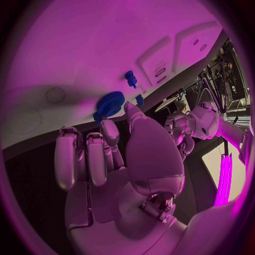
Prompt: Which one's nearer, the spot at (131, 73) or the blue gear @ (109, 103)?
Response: the spot at (131, 73)

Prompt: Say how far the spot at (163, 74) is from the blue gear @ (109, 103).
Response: approximately 0.124 m

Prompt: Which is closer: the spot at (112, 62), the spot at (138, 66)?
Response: the spot at (112, 62)

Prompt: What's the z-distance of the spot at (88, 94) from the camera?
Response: approximately 0.089 m

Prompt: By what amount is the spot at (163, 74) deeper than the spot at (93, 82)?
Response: approximately 0.050 m

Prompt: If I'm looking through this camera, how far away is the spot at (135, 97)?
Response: approximately 0.195 m

